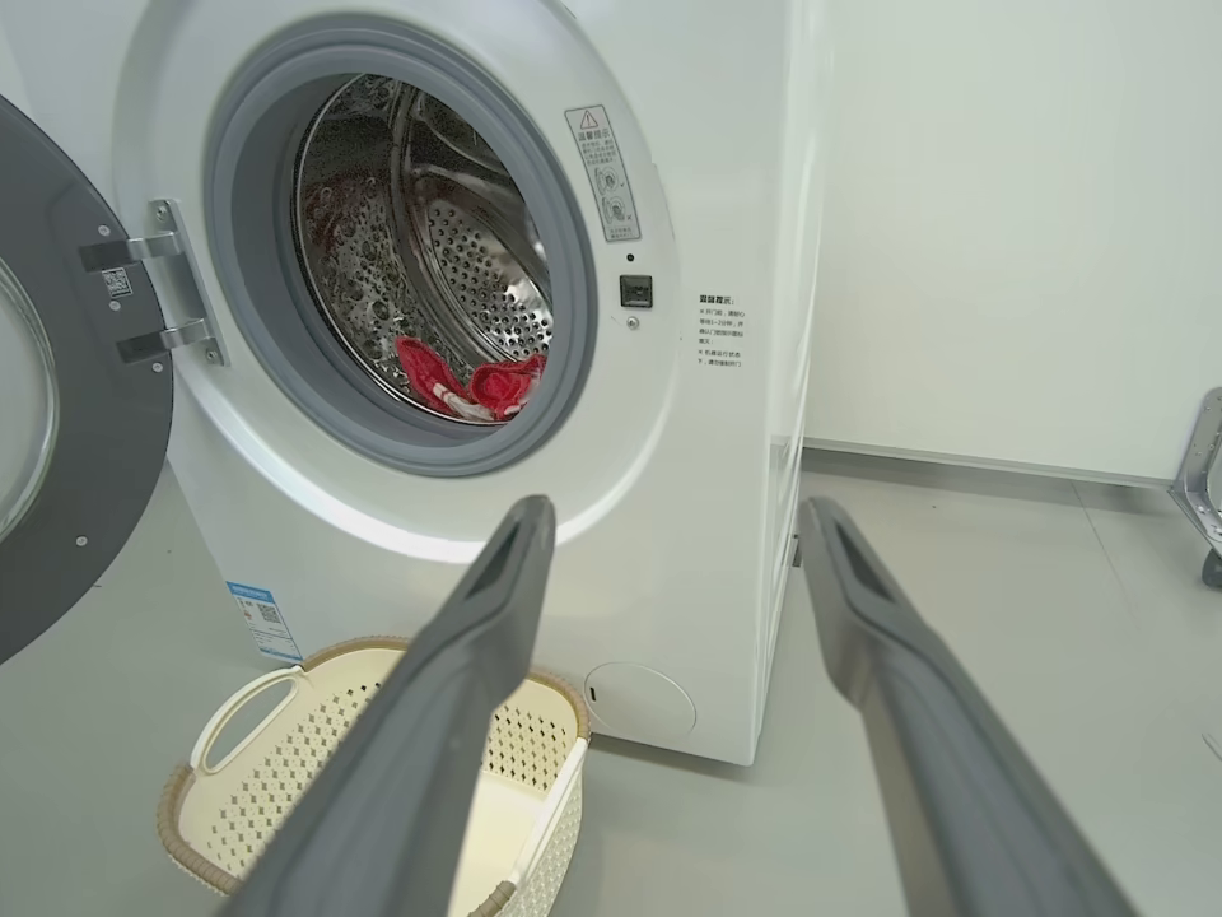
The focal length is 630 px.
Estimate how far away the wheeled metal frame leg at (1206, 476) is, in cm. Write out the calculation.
Actual size ≈ 22.8 cm
Edges: (1199, 412), (1219, 587)
Size in pixels = √((1219 - 1199)² + (587 - 412)²) = 176 px
Depth = focal length · actual size / size in pixels = 630 · 22.8 / 176 = 81.6 cm
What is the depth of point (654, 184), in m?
0.344
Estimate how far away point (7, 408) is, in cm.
38.4
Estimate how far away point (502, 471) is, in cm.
48.0
